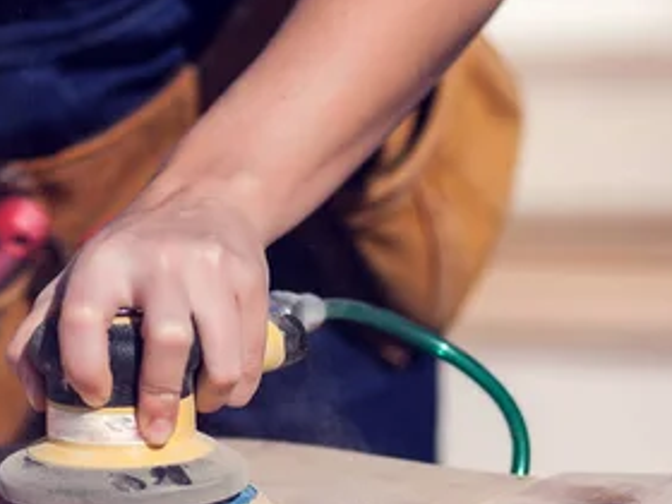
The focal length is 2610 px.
### If you measured from the camera, how much farther would the air hose located at (421, 344) be than the orbital sander located at (123, 469)?
[A] 19 cm
[B] 28 cm
A

### I'd like to know the distance between the point at (390, 87) and the air hose located at (421, 344).
[A] 8 cm
[B] 27 cm
[C] 4 cm
[D] 15 cm
D

### From this vantage point, how far off is the point at (339, 351)?
[A] 109 cm
[B] 157 cm
B

### What is the depth value of the point at (390, 87)?
[A] 73 cm
[B] 136 cm
B

### Let me know the depth of the point at (481, 214).
[A] 78 cm
[B] 160 cm
[C] 111 cm
[D] 229 cm
B

### how far away is the point at (178, 27) from the camera in this shot
[A] 152 cm
[B] 578 cm
[C] 237 cm
[D] 371 cm
A

### distance the point at (178, 27) and the orbital sander located at (123, 469)
[A] 38 cm
[B] 24 cm
[C] 62 cm
[D] 15 cm
A

